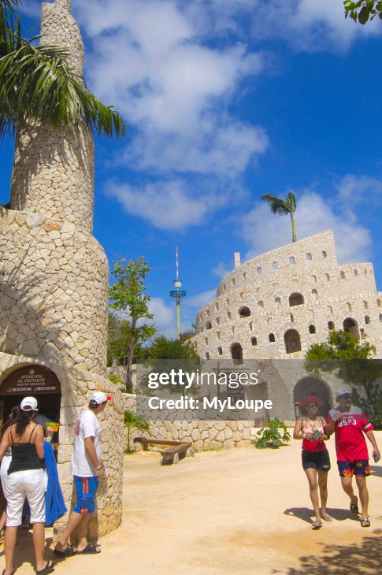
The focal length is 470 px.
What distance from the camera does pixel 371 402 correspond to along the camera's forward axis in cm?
1992

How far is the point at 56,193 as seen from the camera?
7.98 metres

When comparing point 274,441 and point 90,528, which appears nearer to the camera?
point 90,528

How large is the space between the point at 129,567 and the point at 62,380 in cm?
252

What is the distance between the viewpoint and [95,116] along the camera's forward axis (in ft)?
27.3

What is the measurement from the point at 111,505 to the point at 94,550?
958 millimetres

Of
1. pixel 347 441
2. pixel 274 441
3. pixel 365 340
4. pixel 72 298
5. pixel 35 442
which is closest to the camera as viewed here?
pixel 35 442

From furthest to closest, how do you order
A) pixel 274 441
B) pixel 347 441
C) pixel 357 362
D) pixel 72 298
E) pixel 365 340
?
pixel 365 340
pixel 357 362
pixel 274 441
pixel 72 298
pixel 347 441

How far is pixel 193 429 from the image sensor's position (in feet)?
55.3

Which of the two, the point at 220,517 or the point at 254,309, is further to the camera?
the point at 254,309

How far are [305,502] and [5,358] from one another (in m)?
4.90

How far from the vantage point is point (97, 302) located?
7.59 metres

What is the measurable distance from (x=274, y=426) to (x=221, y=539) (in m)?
10.0

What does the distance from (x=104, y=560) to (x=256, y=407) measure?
16145 millimetres

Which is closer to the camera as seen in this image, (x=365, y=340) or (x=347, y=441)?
(x=347, y=441)

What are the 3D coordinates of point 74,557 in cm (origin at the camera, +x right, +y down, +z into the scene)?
(-130, 299, 548)

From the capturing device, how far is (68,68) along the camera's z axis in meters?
7.64

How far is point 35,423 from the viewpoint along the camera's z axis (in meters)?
5.02

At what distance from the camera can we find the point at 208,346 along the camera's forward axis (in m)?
39.4

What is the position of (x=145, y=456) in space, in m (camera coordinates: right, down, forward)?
(-1.43, 5.28, 15.23)

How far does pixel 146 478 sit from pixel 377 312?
28.6m

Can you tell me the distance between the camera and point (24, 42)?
7.55 metres

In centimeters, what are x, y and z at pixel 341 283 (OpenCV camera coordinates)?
(1152, -37, 3607)
